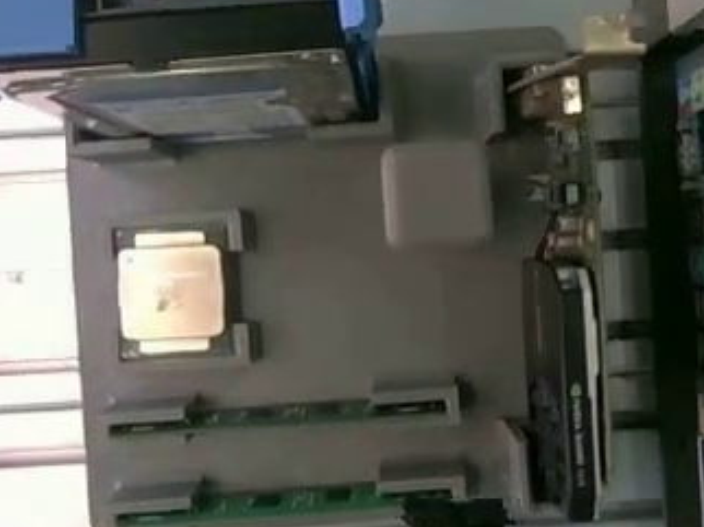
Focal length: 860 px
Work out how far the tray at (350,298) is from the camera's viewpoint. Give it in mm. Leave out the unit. 370
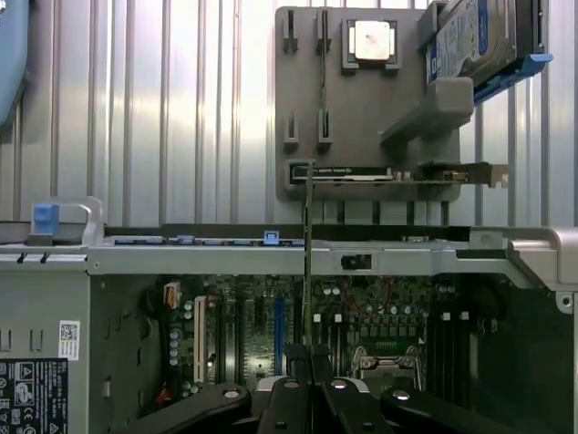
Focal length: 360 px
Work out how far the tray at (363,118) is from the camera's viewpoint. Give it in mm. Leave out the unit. 399
